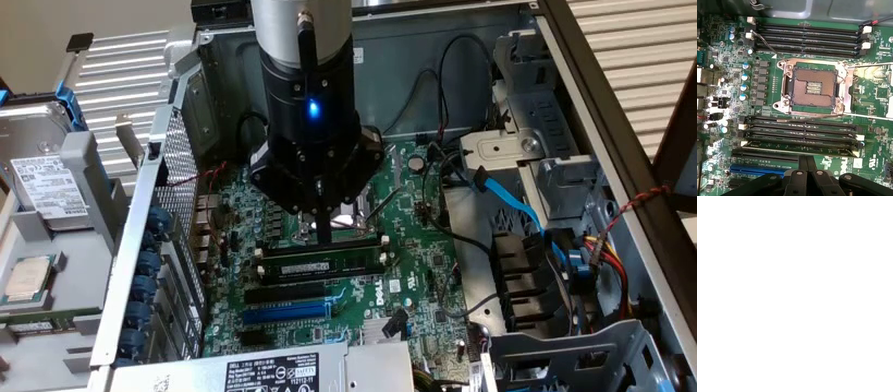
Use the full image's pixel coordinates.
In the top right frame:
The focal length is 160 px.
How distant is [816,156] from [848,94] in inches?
3.66

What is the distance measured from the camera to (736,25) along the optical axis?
8.69 inches

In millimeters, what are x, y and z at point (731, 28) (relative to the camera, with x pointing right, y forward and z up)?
(-84, 214, 94)

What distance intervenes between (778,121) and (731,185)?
10.5cm

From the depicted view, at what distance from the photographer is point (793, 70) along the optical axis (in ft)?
0.704

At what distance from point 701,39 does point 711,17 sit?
43mm

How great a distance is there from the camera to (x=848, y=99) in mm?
204

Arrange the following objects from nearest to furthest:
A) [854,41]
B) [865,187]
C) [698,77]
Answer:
[865,187]
[698,77]
[854,41]

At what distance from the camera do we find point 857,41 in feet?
0.689

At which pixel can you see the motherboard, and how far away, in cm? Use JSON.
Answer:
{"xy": [892, 135], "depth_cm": 21.4}

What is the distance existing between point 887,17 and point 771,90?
17.2 cm

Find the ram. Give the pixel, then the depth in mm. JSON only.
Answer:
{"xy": [798, 147], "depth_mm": 208}

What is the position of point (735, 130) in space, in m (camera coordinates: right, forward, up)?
(-0.081, 0.217, -0.045)

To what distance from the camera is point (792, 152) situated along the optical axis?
19.2cm

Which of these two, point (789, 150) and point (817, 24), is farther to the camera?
point (817, 24)

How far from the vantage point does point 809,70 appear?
216 millimetres

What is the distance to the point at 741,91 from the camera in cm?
21.8

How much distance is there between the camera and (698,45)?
21.6 cm

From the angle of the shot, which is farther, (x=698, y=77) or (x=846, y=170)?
(x=846, y=170)
